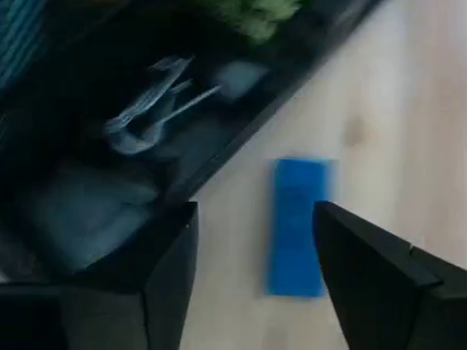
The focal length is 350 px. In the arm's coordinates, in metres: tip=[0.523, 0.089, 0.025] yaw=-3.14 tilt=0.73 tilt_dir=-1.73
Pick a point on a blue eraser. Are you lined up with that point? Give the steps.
Blue eraser: at (298, 225)
Where the gripper would land if lowered vertically: (245, 230)
Error right in the image ≈ 0.018 m
Error up in the image ≈ 0.002 m
Image right, in the arm's axes = (cos(yaw), sin(yaw)) = (cos(-3.14), sin(-3.14)) = (-1.000, -0.002)
Image up, in the arm's axes = (-sin(yaw), cos(yaw)) = (0.002, -1.000)
Move = error right · image right + error up · image up = 0.018 · (-1.000, -0.002) + 0.002 · (0.002, -1.000) = (-0.018, -0.002) m
Goal = tip + move = (0.523, 0.089) + (-0.018, -0.002) = (0.505, 0.087) m
Distance to move = √((-0.018)² + (-0.002)²) = 0.018 m
Lined up (within 0.02 m)? 0.018 < 0.02, so yes
